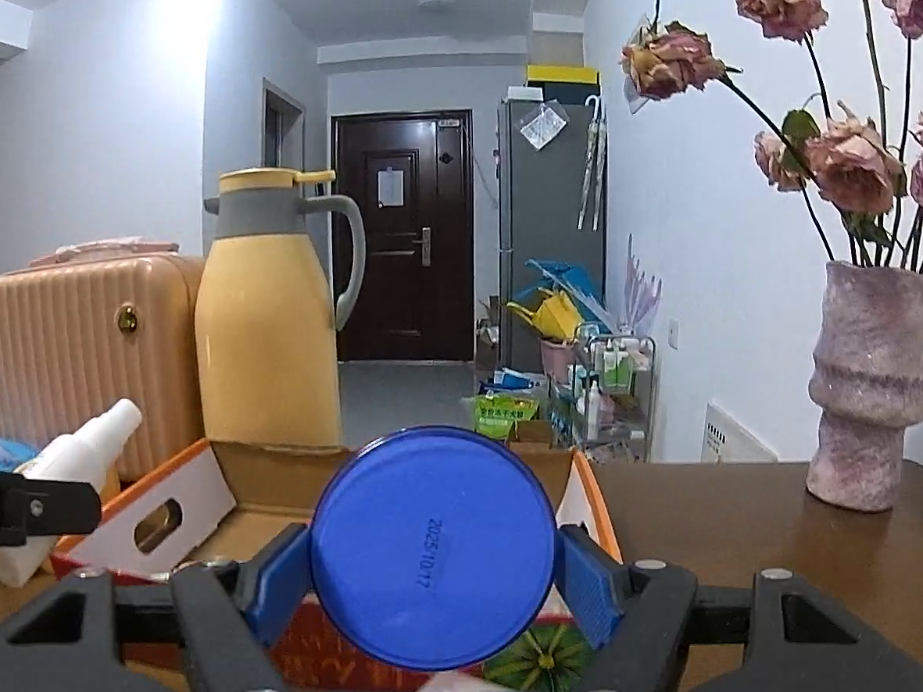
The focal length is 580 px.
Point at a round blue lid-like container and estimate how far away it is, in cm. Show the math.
Location: (434, 527)
Endpoints: (433, 427), (433, 671)
Apparent size = 671 - 427 = 244 px
Real size: about 5.9 cm
Depth = focal length * real size / apparent size = 580 * 5.9 / 244 = 14.0 cm
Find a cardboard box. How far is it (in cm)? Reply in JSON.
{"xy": [218, 499], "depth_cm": 48.5}
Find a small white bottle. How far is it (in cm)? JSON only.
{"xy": [83, 457], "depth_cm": 19.0}
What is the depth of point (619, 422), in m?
2.053
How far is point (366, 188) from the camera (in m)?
4.518
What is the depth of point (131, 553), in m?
0.356
